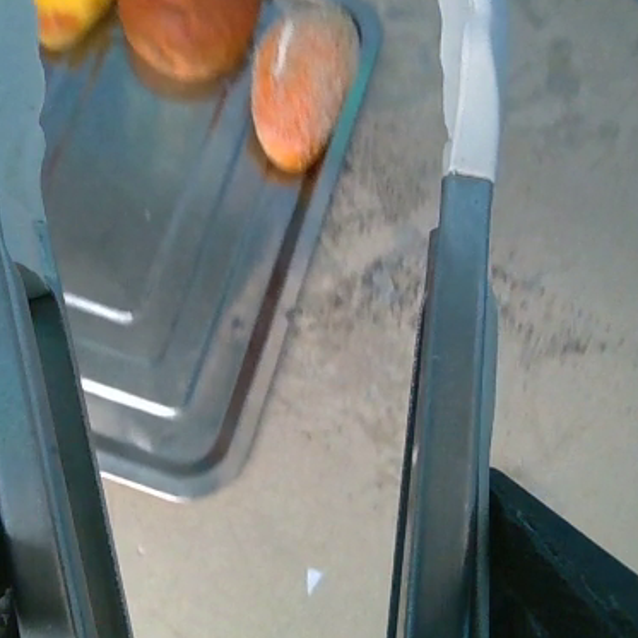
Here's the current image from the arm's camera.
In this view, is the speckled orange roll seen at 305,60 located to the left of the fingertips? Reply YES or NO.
NO

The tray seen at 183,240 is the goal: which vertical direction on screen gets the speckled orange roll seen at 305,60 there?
Down

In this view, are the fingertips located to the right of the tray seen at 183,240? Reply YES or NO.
YES

